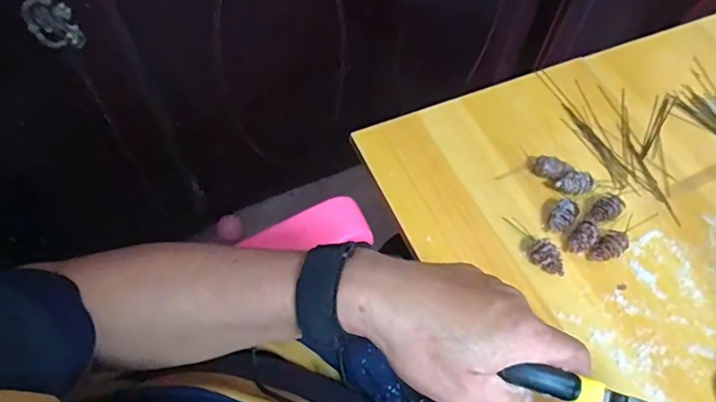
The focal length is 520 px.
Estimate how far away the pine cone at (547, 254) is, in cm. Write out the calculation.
Edge pixels: (528, 248), (564, 273)
True size ≈ 3.9 cm
Size in pixels = sqrt((564 - 528)^2 + (273 - 248)^2) = 44 px
Distance from the camera = focal length * true size / size in pixels = 520 * 3.9 / 44 = 46.1 cm
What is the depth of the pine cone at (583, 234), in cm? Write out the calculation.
Edge pixels: (594, 221), (569, 252)
True size ≈ 3.5 cm
Size in pixels = sqrt((594 - 569)^2 + (252 - 221)^2) = 40 px
Distance from the camera = focal length * true size / size in pixels = 520 * 3.5 / 40 = 45.5 cm
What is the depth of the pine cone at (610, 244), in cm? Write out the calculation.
Edge pixels: (594, 261), (625, 232)
True size ≈ 3.9 cm
Size in pixels = sqrt((625 - 594)^2 + (261 - 232)^2) = 42 px
Distance from the camera = focal length * true size / size in pixels = 520 * 3.9 / 42 = 48.3 cm
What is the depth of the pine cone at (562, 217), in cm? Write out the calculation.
Edge pixels: (572, 200), (552, 232)
True size ≈ 3.5 cm
Size in pixels = sqrt((572 - 552)^2 + (232 - 200)^2) = 38 px
Distance from the camera = focal length * true size / size in pixels = 520 * 3.5 / 38 = 47.9 cm
